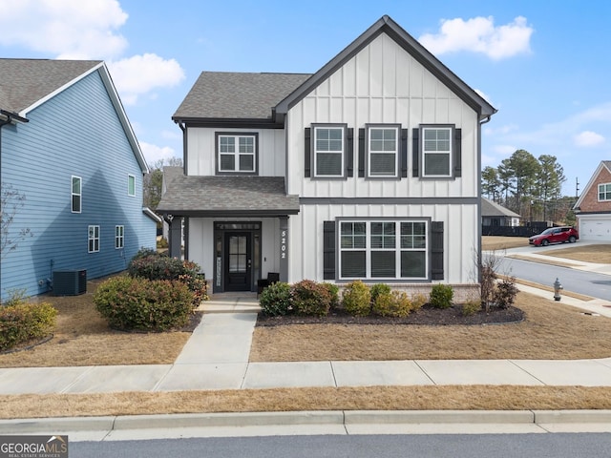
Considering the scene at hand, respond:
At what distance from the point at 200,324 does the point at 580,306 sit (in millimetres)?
12807

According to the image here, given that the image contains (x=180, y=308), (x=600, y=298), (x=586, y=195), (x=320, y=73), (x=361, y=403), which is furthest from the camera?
(x=586, y=195)

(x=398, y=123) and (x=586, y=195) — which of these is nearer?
(x=398, y=123)

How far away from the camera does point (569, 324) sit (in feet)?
34.6

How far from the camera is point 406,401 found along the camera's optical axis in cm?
589

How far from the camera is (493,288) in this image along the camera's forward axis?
11.8 m

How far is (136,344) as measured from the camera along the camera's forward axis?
8.73m

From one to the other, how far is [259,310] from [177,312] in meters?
2.60

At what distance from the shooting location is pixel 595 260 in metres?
27.8

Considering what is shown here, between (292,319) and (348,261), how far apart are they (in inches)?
118

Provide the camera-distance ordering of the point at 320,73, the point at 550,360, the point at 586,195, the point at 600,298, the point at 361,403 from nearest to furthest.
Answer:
1. the point at 361,403
2. the point at 550,360
3. the point at 320,73
4. the point at 600,298
5. the point at 586,195

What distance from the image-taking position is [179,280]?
11.5 m

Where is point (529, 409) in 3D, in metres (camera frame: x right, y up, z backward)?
(3.32, -2.69, -5.72)

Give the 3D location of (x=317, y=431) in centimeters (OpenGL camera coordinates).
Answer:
(16, -279, -529)

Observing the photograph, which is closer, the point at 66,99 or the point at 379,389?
the point at 379,389

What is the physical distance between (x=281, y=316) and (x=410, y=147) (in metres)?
6.87

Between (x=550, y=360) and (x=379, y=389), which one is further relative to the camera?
(x=550, y=360)

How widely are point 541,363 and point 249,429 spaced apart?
239 inches

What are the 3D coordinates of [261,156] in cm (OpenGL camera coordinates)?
(-165, 268, -1436)

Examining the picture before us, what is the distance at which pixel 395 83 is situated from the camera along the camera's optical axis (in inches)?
498

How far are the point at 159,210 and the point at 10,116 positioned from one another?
587 cm

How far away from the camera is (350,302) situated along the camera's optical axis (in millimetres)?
11148

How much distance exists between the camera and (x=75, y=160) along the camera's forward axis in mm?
17031
